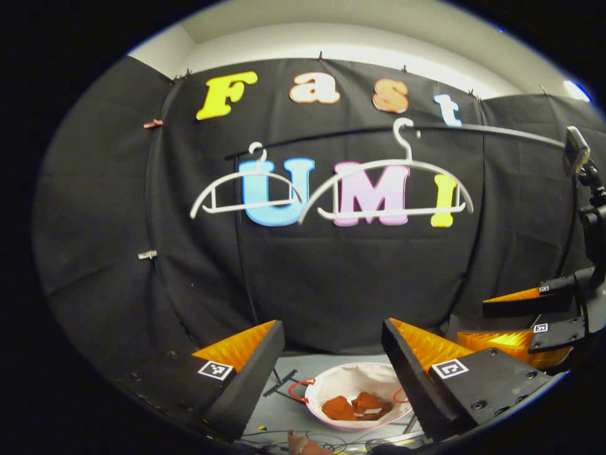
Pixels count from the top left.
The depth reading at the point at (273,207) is 82.7 cm.
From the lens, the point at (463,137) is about 63.8 cm away.
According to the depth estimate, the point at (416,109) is 72.8 cm from the camera.
